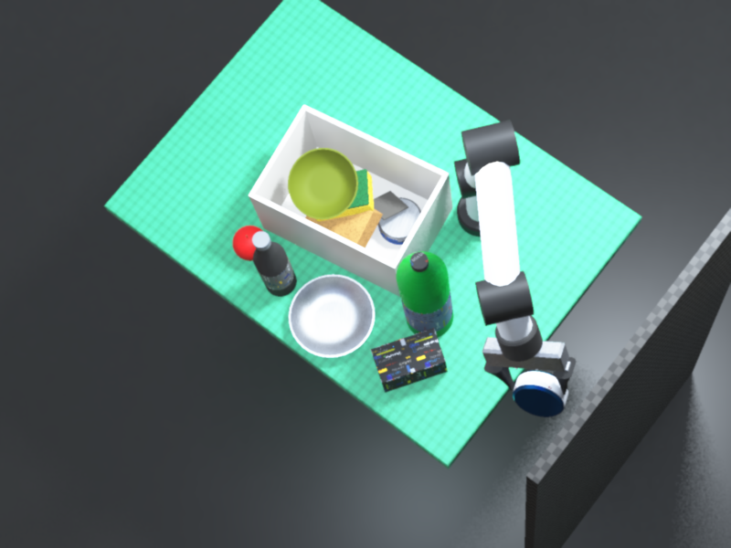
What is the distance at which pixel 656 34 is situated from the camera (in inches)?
143.86

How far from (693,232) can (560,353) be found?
1.313 metres

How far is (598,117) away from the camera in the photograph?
11.806 feet

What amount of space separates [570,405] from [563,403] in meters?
1.030

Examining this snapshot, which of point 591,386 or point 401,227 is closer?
point 401,227

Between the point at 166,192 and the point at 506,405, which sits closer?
the point at 166,192

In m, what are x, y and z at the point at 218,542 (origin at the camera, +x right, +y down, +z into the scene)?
(-0.330, 0.604, 3.356)

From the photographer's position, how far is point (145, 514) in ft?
11.130

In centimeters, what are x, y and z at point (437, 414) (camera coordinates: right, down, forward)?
(12.9, 25.2, 268.1)

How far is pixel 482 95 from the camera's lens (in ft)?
11.963

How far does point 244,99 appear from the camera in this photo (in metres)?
2.921

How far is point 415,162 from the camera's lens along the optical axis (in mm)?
2658

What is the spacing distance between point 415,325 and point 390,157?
30.9 cm

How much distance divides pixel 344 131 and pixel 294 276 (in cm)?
28.6

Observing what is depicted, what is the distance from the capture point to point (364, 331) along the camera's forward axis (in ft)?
8.949

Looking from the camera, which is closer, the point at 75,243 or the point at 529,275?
the point at 529,275

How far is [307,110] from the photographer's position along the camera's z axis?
106.77 inches
